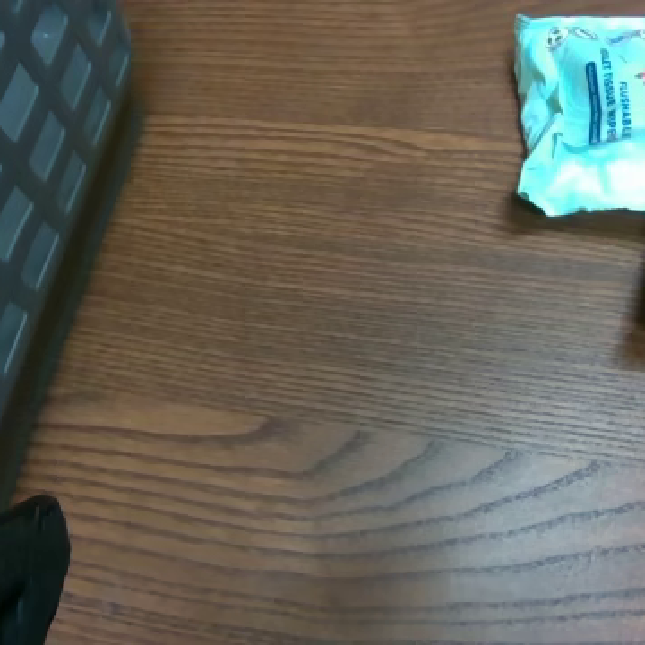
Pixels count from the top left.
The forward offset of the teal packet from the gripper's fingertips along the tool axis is 0.183m.
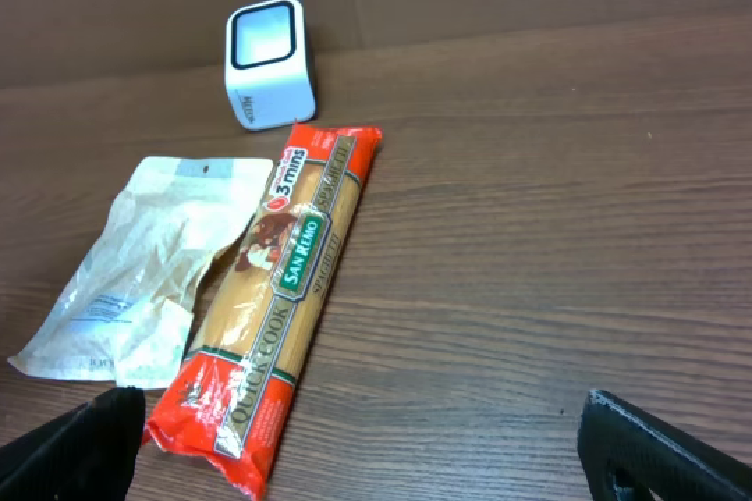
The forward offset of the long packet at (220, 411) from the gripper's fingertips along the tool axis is 0.128m.
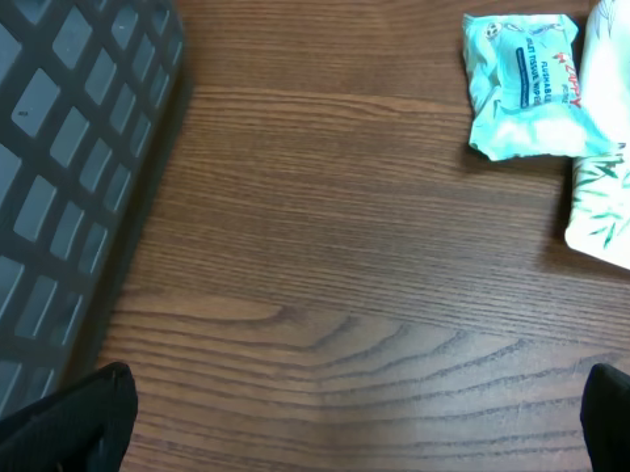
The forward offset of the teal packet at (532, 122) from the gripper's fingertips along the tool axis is 0.183m.
